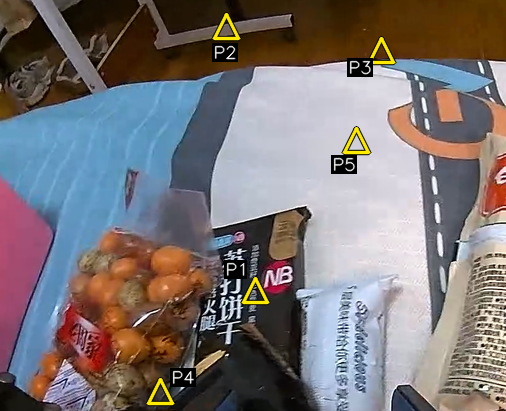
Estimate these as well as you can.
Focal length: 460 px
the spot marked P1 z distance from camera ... 222 mm
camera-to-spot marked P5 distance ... 279 mm
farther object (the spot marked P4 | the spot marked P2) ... the spot marked P2
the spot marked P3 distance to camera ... 1036 mm
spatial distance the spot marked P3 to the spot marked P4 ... 1000 mm
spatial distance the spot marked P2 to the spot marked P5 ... 1018 mm
